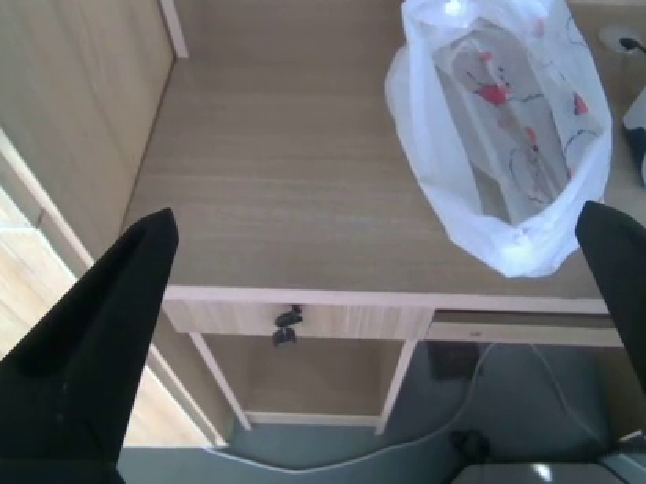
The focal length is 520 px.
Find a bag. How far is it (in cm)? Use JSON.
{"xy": [495, 99], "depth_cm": 60.2}
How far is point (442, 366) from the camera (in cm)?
116.6
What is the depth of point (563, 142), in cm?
50.6
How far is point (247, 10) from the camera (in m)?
0.717
